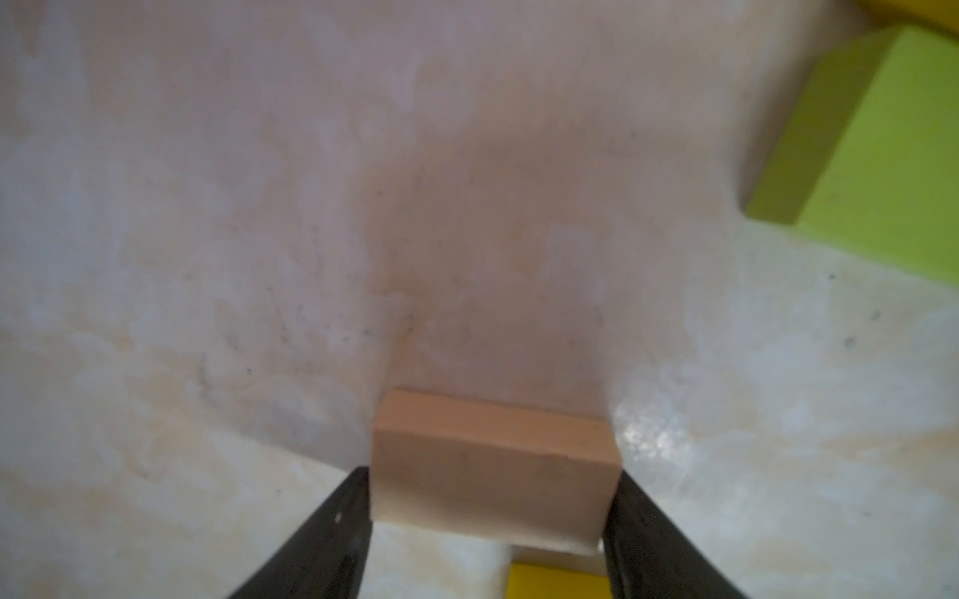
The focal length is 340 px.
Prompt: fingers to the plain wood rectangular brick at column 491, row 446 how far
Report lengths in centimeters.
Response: roughly 2.5 cm

